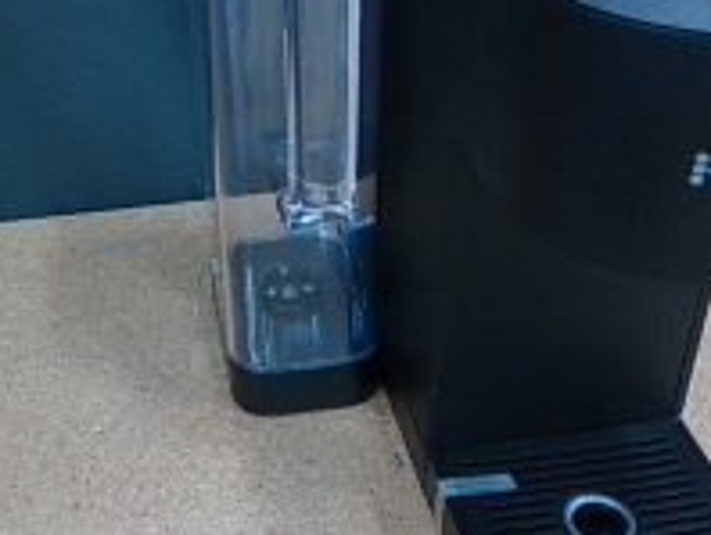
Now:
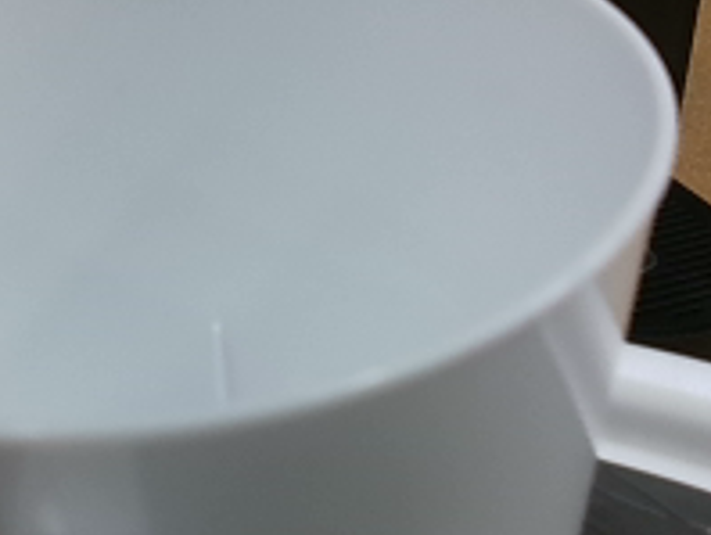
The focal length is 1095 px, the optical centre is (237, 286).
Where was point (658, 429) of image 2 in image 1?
out of view
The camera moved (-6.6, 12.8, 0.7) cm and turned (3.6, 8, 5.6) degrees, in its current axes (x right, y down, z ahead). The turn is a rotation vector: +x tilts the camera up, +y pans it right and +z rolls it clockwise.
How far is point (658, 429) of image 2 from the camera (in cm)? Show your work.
In image 1: out of view, so can't triangulate
Depth by eye ≈ 15.3 cm
